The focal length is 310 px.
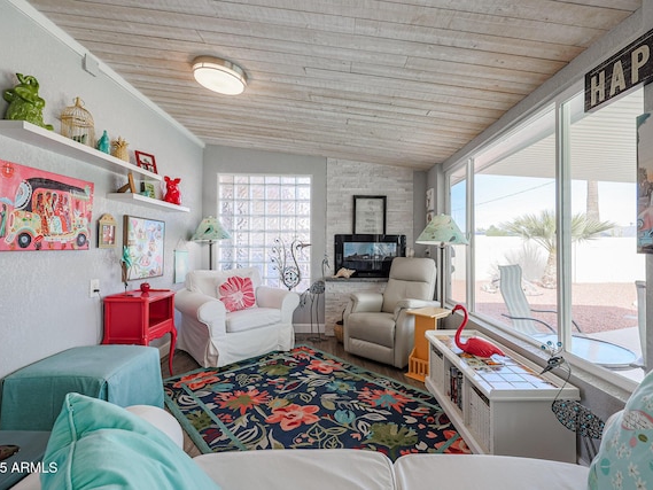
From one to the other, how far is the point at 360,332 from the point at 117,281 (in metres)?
2.23

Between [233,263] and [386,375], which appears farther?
[233,263]

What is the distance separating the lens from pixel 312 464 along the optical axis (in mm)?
981

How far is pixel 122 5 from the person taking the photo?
5.98ft

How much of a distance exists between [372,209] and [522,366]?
8.99 ft

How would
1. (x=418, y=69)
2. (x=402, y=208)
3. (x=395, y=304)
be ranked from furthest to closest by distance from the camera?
(x=402, y=208)
(x=395, y=304)
(x=418, y=69)

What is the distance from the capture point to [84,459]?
50 cm

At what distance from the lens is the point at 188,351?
11.0ft

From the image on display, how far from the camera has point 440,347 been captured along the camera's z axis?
222 cm

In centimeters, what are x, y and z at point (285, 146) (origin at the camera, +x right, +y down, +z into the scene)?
(-51, -125, 397)

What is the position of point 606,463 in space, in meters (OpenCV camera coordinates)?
(0.69, 0.53, 0.73)

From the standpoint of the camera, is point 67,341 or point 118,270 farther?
point 118,270

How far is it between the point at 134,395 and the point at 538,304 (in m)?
2.68

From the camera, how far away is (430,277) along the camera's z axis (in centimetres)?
346

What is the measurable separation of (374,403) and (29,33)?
3.24 m

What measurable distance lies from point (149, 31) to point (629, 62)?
2.58 metres

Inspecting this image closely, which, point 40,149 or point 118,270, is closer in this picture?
point 40,149

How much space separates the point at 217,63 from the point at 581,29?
2.12 meters

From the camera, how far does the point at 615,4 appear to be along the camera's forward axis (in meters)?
1.28

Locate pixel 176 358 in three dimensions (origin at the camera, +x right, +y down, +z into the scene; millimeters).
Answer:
(-1547, 1178, 3327)

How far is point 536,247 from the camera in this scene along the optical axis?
2154 mm

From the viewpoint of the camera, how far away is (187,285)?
11.4 feet

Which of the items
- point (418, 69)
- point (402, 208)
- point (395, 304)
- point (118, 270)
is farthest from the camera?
point (402, 208)
